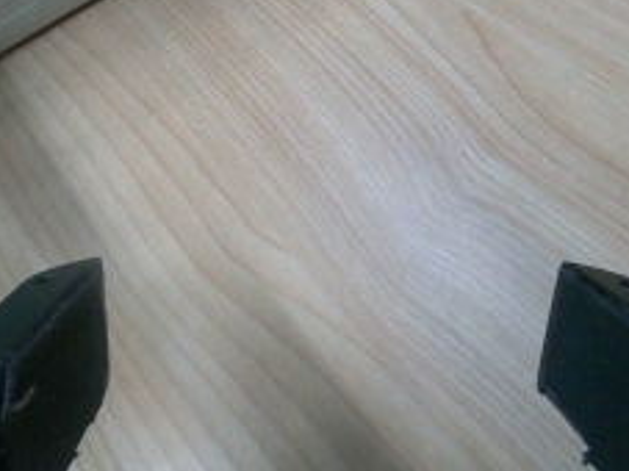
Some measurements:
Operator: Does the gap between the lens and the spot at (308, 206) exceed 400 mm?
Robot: nope
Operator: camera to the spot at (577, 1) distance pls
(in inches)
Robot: 7.8 in
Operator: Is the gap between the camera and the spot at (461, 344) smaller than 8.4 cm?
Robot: nope
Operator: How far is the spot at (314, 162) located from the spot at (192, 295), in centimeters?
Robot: 5.3 cm
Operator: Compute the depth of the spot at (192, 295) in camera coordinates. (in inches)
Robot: 6.4 in
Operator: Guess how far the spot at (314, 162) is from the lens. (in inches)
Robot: 7.1 in
